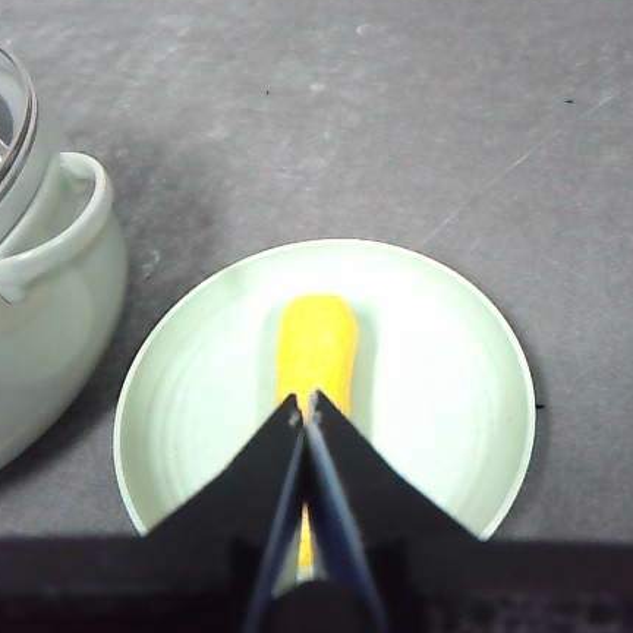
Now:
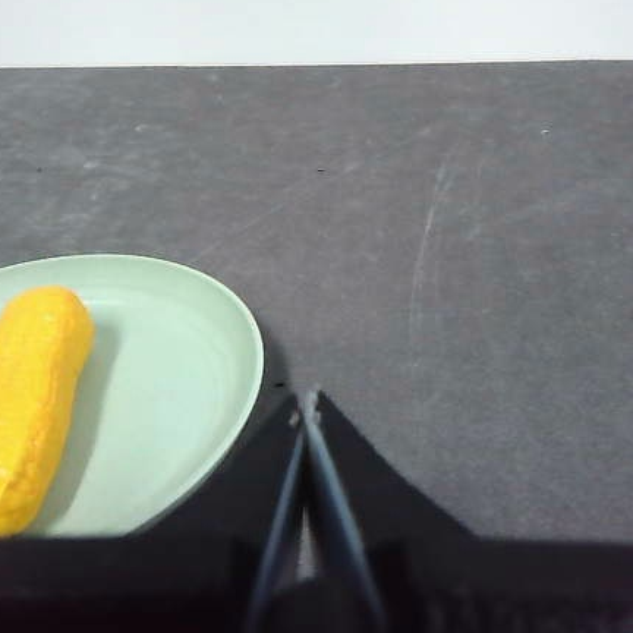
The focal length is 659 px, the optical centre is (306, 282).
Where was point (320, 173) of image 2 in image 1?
[570, 107]
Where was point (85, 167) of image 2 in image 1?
[312, 90]
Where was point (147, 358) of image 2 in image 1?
[406, 360]
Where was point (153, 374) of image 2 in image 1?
[414, 380]
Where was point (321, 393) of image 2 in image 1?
[583, 422]
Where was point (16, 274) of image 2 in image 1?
[279, 257]
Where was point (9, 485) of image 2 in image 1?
hidden
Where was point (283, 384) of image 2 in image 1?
[543, 406]
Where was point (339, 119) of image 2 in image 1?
[590, 16]
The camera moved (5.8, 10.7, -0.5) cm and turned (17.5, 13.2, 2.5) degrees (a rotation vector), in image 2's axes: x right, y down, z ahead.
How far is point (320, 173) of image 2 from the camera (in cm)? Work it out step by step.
Same point in image 1: (570, 107)
Lens distortion: small
Corrected for the turn = (570, 107) rotated by (-17.5, -13.2, -2.5) degrees = (397, 310)
Parallax in y = 310 - 173 = 137 px
Pixels from centre = 310 - 282 = 28 px
Depth = (focal length · move down - pixels from centre · move ahead) / parallax = (659 · 10.7 - 28 · (-0.5)) / 137 = (7051.3 - (-14)) / 137 = 7065.3 / 137 = 51.6 cm
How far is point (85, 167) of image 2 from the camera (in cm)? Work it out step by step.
Same point in image 1: (312, 90)
Lens distortion: small
Corrected for the turn = (312, 90) rotated by (-17.5, -13.2, -2.5) degrees = (156, 298)
Parallax in y = 298 - 167 = 131 px
Pixels from centre = 298 - 282 = 16 px
Depth = (focal length · move down - pixels from centre · move ahead) / parallax = (659 · 10.7 - 16 · (-0.5)) / 131 = (7051.3 - (-8)) / 131 = 7059.3 / 131 = 53.9 cm
